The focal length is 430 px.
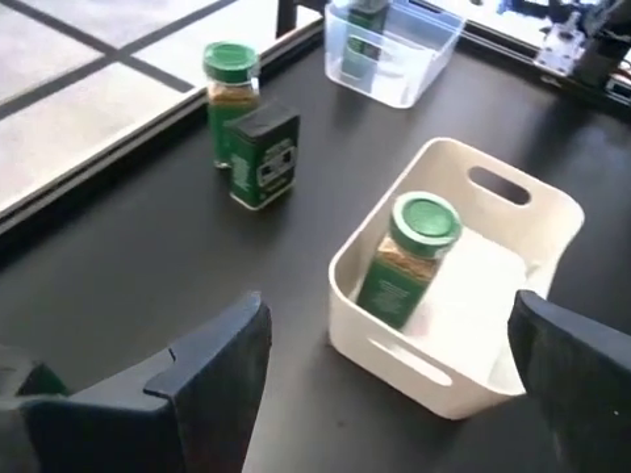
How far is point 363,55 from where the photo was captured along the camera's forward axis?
498 millimetres

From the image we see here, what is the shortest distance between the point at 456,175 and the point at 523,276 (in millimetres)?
112

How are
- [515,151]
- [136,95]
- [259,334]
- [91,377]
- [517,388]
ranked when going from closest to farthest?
[259,334] < [517,388] < [91,377] < [515,151] < [136,95]

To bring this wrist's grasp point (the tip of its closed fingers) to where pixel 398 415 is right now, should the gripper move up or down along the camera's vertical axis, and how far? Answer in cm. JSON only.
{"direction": "down", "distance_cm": 10.6}

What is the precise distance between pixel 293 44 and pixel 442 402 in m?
0.481

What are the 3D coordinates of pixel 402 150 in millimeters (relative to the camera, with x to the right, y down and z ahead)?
(101, -99, 482)

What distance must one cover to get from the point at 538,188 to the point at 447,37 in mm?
367

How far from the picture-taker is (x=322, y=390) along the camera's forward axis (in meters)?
0.302

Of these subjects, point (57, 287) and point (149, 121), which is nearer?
point (57, 287)

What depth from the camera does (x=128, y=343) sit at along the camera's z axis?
312mm

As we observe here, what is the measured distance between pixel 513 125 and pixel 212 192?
1.290 ft

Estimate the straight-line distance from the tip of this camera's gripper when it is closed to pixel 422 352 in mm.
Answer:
147

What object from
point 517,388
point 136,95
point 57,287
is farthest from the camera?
point 136,95

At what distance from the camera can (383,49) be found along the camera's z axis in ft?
1.575

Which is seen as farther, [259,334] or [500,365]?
[500,365]

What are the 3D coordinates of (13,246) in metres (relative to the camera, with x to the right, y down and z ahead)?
(-0.235, 0.008, 0.351)

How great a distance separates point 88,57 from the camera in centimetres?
198.4

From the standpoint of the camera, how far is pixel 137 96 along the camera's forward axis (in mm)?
1840

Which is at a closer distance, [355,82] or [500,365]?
[500,365]

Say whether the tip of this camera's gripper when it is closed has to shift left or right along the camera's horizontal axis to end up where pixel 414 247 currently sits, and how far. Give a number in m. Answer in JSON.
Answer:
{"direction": "right", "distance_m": 0.040}

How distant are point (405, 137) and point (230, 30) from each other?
6.875ft

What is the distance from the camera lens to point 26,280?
33.5 centimetres

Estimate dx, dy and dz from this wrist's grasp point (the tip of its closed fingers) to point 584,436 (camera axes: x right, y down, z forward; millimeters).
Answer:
(30, 16, -36)

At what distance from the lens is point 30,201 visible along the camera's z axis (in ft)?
1.166

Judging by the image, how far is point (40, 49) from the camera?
1.978 metres

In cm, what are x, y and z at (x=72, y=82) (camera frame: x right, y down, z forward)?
(-100.7, -64.5, 185.4)

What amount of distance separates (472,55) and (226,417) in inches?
27.58
